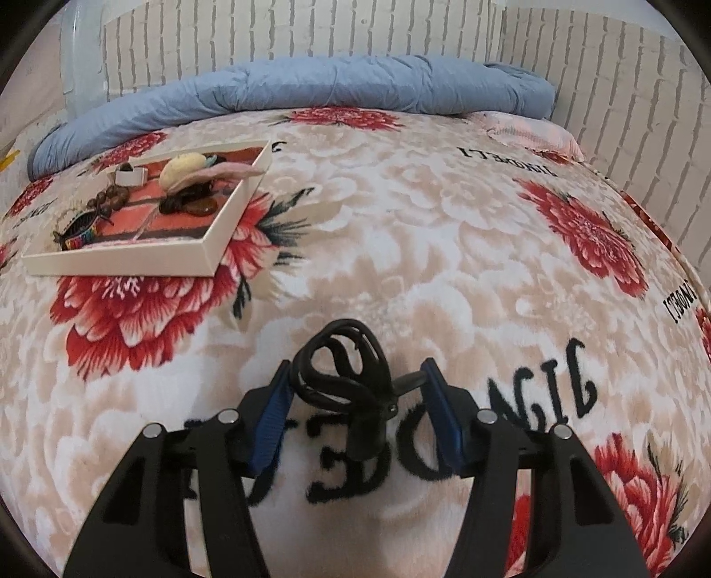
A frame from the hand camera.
Operator: Depth to the point at (534, 281), please. I need it in centimetres. Leave out the unit.
Robot: 21.2
Operator: The point at (490, 191) further away than the point at (332, 265)?
Robot: Yes
Operator: Is the point at (171, 170) farther from the camera than the point at (409, 305)?
Robot: Yes
Operator: What distance separates the point at (171, 170) from the point at (534, 281), in centimetres? Leave out the unit.
Robot: 37.0
